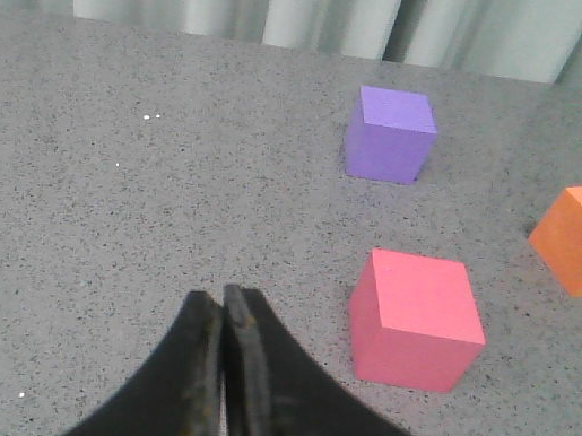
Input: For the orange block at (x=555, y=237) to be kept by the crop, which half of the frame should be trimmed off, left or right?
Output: left
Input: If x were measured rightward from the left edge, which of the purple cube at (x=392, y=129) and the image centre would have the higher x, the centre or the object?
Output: the object
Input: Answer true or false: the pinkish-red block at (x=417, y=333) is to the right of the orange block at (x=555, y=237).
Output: false
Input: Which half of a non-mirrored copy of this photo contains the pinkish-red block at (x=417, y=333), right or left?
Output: right
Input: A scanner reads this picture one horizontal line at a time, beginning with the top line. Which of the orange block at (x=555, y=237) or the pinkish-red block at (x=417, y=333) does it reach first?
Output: the orange block
